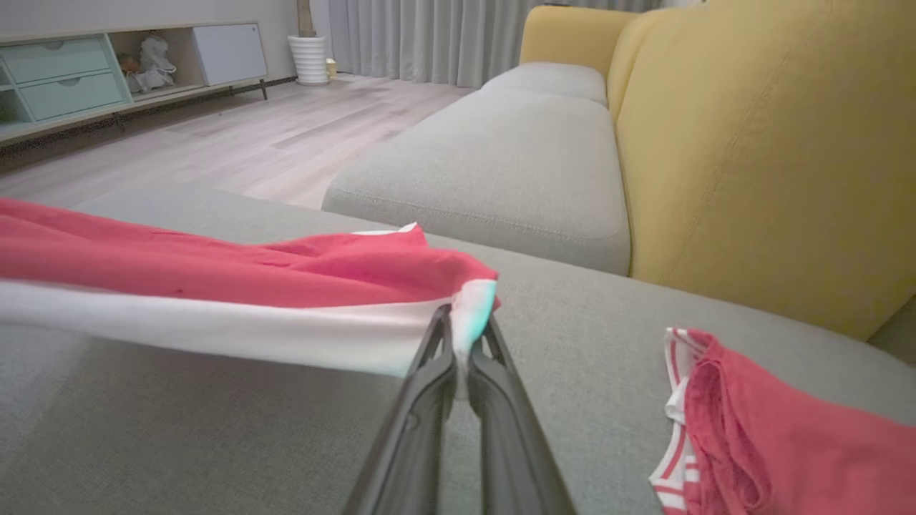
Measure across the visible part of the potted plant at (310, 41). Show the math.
Real size ≈ 30.0 cm
Endpoints: (290, 46), (324, 39)
Apparent size = √((324 − 290)² + (46 − 39)²) = 35 px
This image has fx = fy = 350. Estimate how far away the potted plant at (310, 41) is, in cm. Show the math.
Distance = focal length × real size ÷ apparent size = 350 × 30.0 ÷ 35 = 300.0 cm
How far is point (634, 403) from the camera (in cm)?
25.2
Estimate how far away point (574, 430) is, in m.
0.232
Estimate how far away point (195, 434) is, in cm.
21.7
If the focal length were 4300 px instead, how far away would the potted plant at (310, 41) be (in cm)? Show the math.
Distance = focal length × real size ÷ apparent size = 4300 × 30.0 ÷ 35 = 3685.7 cm
